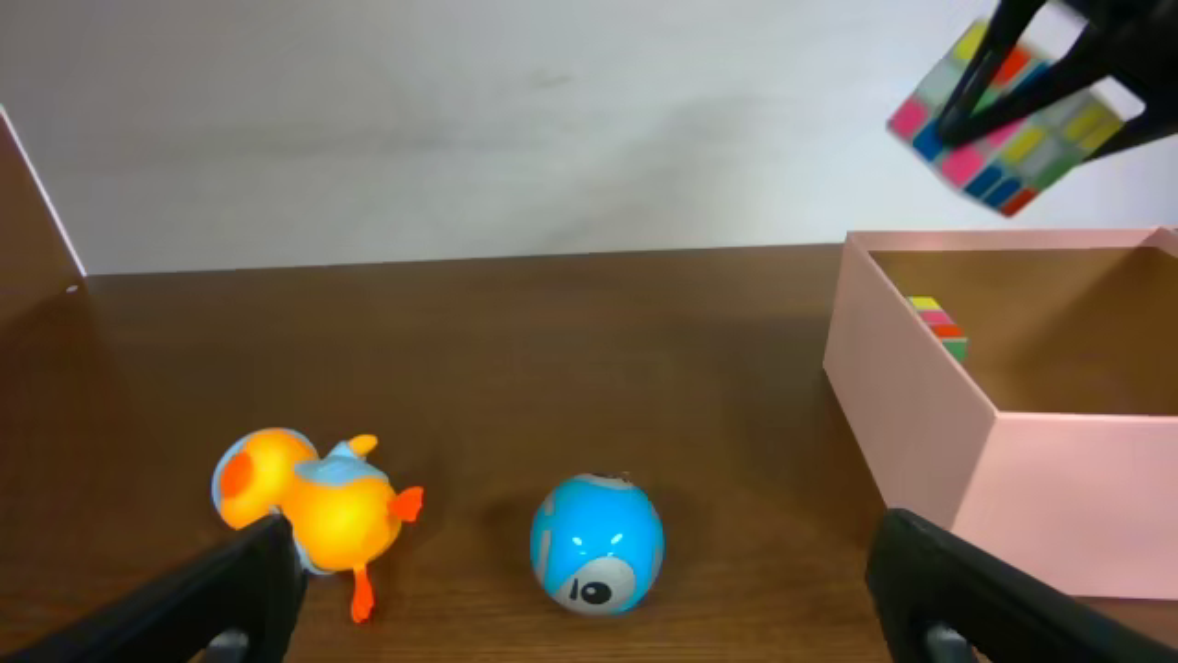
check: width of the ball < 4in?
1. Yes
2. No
1.

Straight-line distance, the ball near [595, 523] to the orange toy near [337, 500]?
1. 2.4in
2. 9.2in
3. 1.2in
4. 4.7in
4.

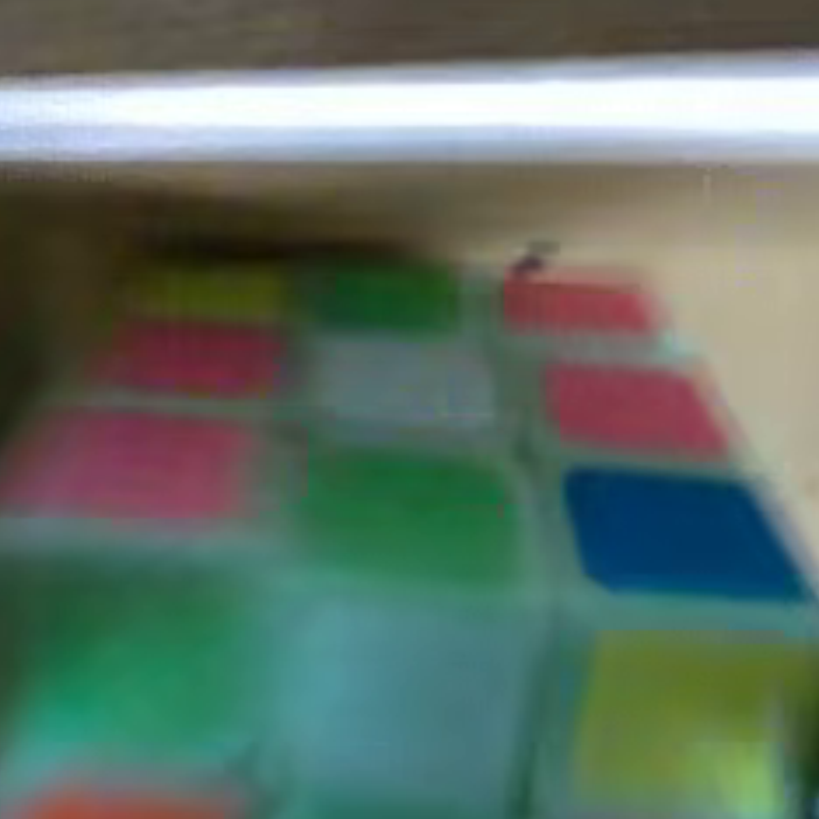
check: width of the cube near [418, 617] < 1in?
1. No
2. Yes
2.

